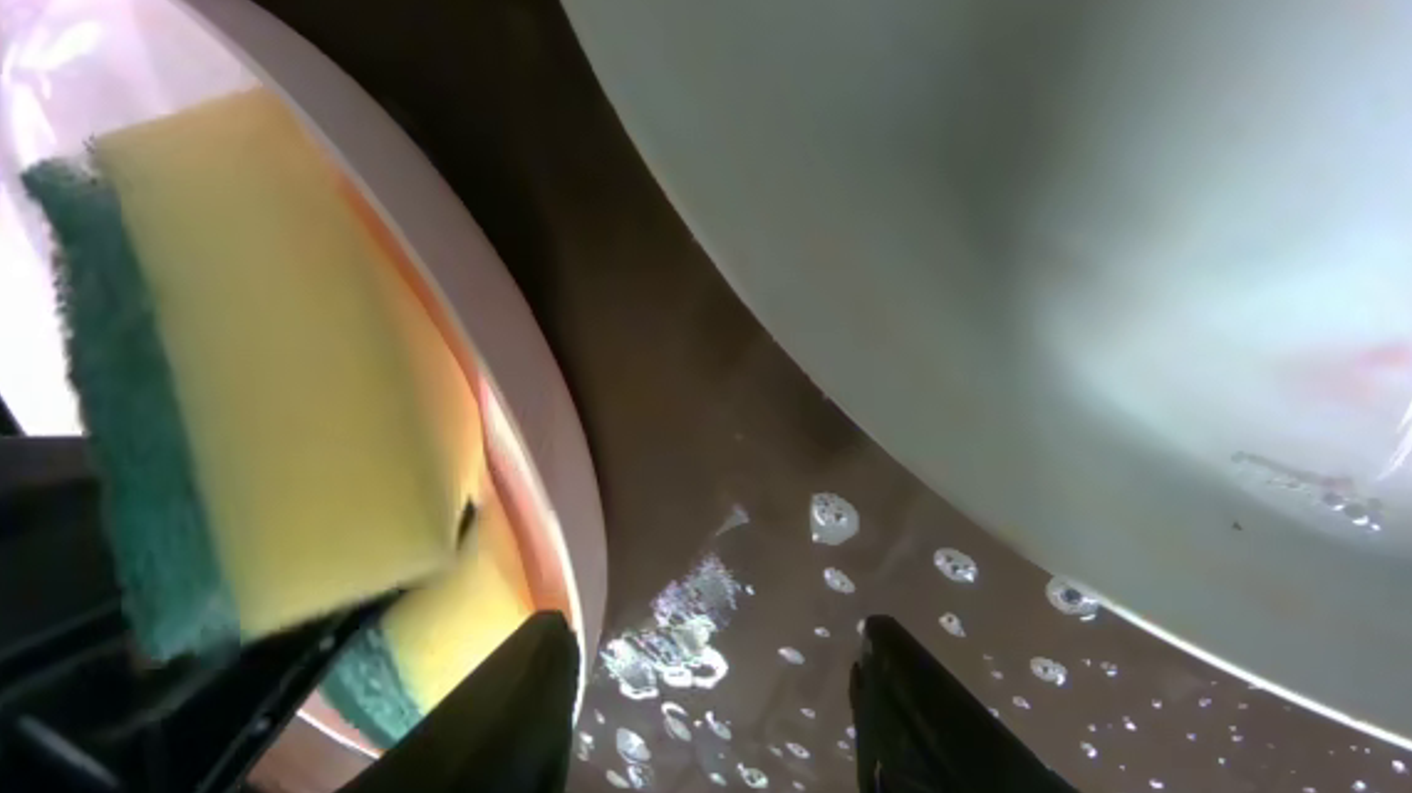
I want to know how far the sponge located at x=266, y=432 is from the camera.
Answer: approx. 9.2 cm
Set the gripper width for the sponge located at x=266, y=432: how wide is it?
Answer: approx. 3.8 cm
